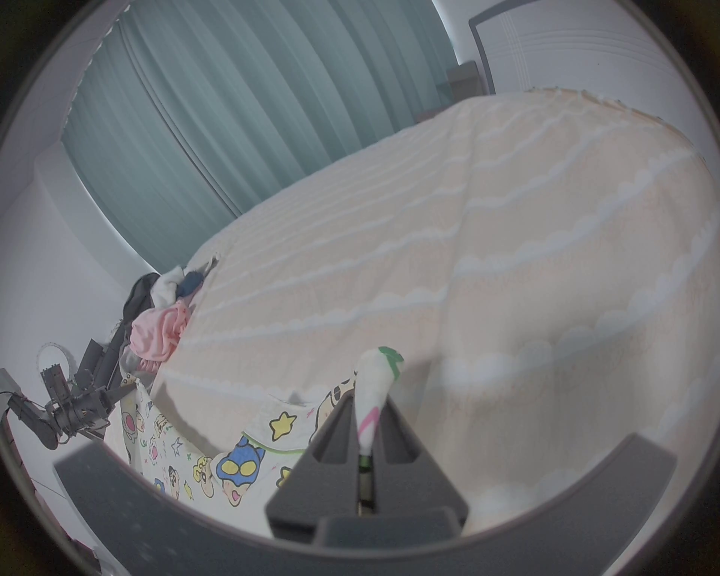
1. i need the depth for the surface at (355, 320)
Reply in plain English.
Around 6.9 inches.
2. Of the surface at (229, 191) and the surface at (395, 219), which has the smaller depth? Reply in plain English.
The surface at (395, 219) sits closer.
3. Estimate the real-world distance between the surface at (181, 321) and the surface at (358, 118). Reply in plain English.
Around 49.2 inches, point to point.
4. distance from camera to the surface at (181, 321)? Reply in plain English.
Somewhere near 14.4 inches.
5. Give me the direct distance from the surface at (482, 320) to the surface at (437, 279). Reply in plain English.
~2.1 inches
